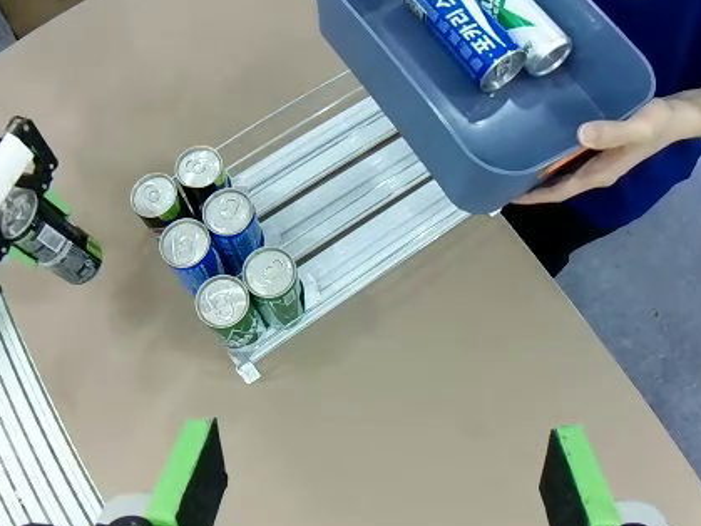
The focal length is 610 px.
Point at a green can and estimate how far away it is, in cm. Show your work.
Pixel: (268, 272)
Opposite edges: (253, 296), (296, 275)
Size in the image = √((296 - 253)² + (296 - 275)²) = 48 px
True size ≈ 4.6 cm
Depth = focal length · true size / size in the image = 610 · 4.6 / 48 = 58.5 cm
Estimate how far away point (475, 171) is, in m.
0.442
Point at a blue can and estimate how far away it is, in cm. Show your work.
Pixel: (231, 220)
Opposite edges: (211, 239), (258, 222)
Size in the image = √((258 - 211)² + (239 - 222)²) = 50 px
True size ≈ 5.0 cm
Depth = focal length · true size / size in the image = 610 · 5.0 / 50 = 61.0 cm
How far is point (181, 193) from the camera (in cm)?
63.2
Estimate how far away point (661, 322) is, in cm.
165.7
